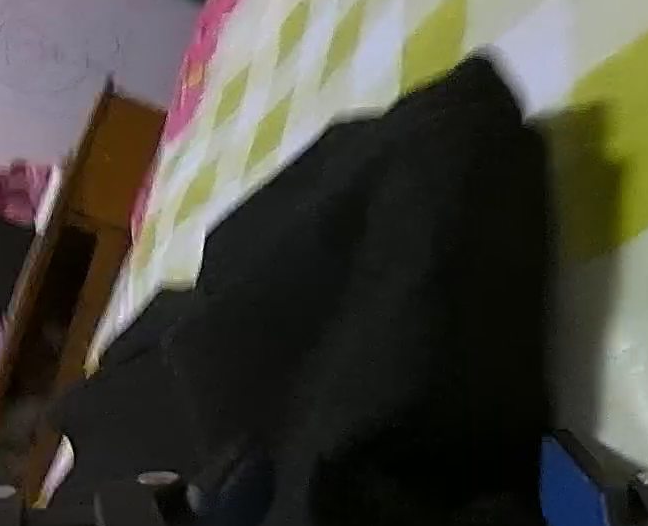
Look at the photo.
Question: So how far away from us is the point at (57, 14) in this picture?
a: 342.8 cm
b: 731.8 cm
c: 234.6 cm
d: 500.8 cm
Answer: c: 234.6 cm

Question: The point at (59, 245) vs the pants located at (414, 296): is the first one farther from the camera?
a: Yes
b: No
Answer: a: Yes

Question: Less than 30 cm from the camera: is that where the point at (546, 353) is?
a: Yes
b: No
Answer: a: Yes

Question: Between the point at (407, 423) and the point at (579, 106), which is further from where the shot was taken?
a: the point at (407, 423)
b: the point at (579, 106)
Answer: b: the point at (579, 106)

